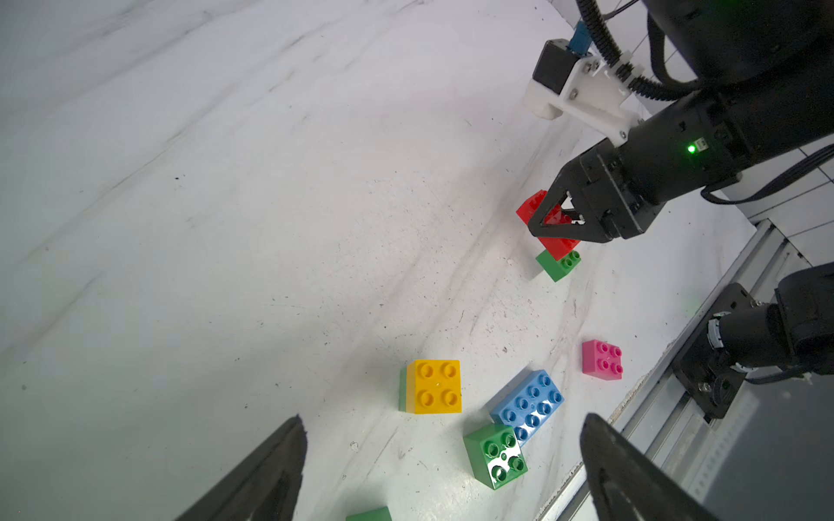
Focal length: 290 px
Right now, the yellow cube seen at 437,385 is 9.9 cm from the gripper tips.
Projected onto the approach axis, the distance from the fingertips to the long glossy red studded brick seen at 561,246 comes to 19.8 cm.
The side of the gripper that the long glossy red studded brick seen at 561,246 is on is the right.
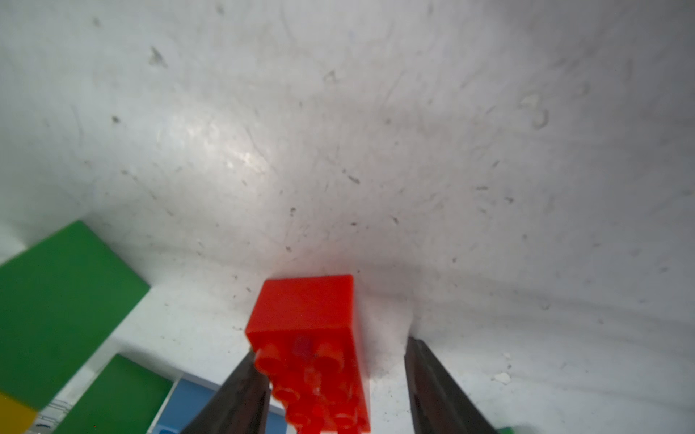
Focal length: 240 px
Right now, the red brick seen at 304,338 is 3.4 cm from the gripper tips.
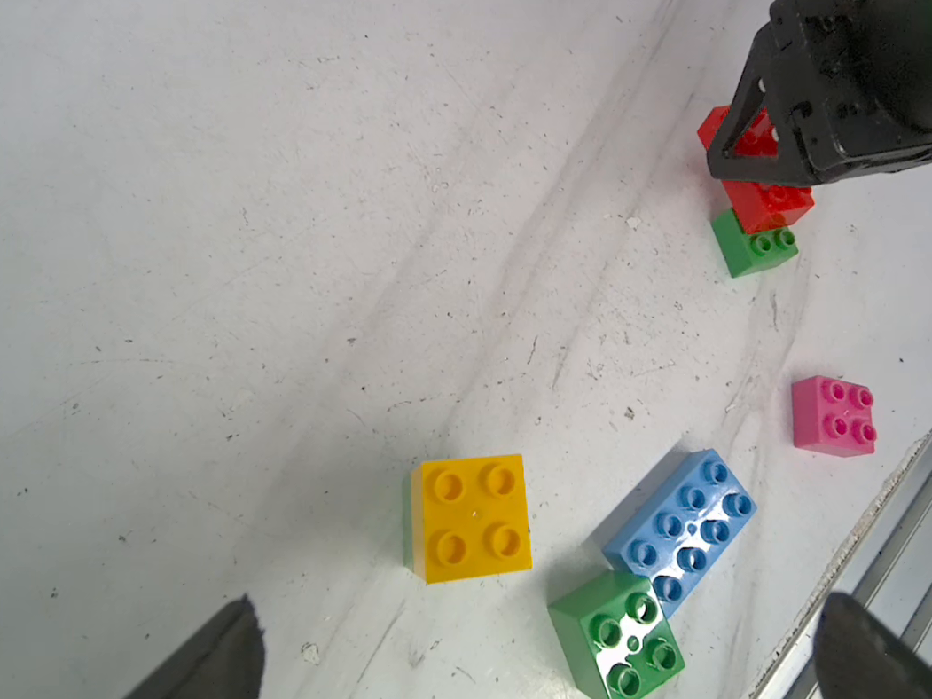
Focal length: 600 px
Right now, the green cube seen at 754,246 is 25.3 cm from the gripper tips.
